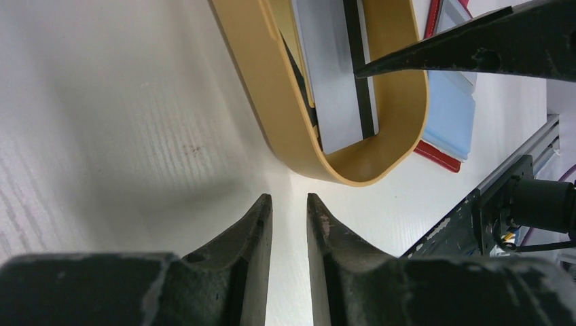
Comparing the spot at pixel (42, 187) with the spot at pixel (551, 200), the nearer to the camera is the spot at pixel (42, 187).
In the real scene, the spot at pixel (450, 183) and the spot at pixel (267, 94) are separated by 0.25 meters, point to point.
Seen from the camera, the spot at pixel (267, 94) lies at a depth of 0.14 meters.
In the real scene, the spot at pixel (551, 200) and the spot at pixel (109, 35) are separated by 0.45 meters, point to point.
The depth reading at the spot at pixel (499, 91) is 0.37 meters.
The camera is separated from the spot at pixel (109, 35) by 0.12 meters.
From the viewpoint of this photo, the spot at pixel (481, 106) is 0.34 meters away.
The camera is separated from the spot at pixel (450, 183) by 0.30 meters.
